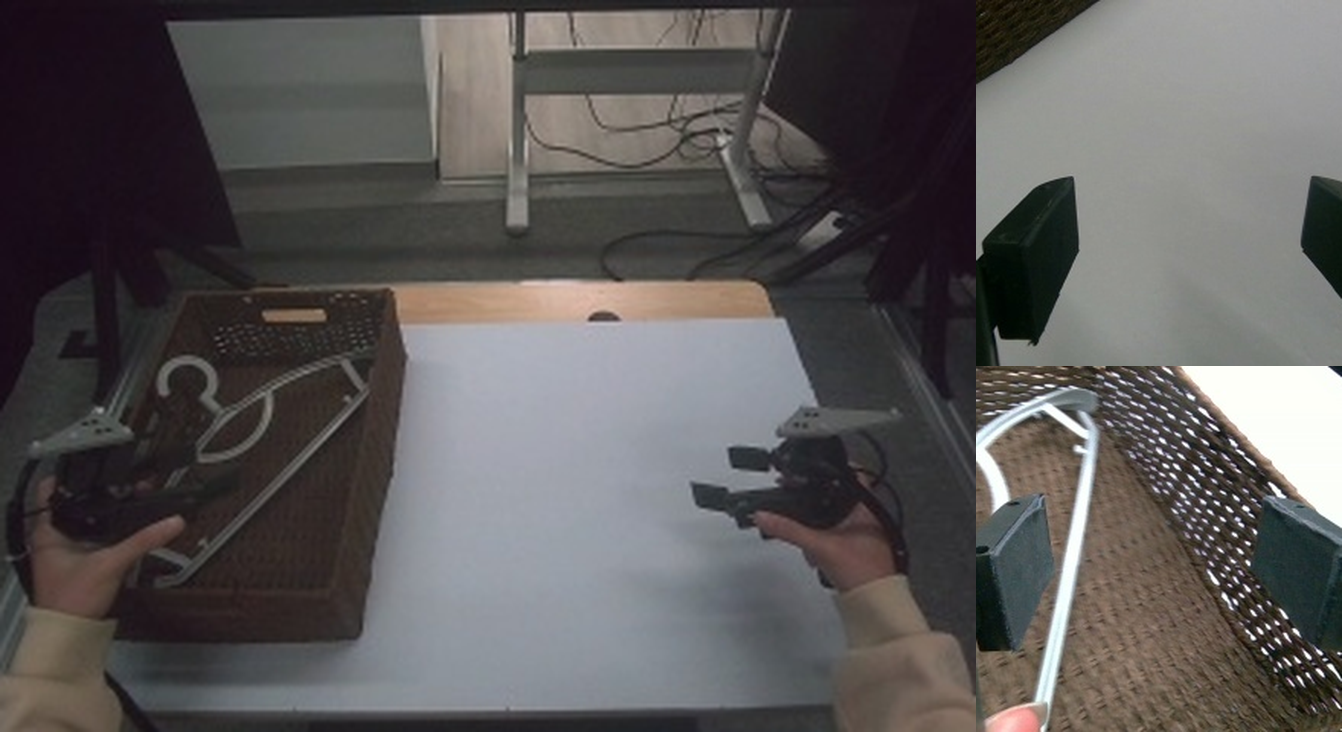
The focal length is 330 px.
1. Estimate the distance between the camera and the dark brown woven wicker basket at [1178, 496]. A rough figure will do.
11 inches.
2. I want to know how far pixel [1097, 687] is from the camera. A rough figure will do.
8 inches.
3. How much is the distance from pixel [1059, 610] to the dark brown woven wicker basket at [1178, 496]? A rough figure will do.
5 inches.
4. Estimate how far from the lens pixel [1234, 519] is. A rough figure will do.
10 inches.
